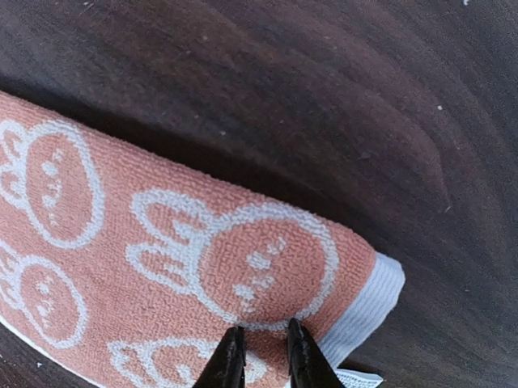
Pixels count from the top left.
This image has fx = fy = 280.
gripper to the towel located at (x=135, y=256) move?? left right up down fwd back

Left 45 millimeters; up 33 millimeters; forward 6 millimeters

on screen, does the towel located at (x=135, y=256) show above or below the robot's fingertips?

Above

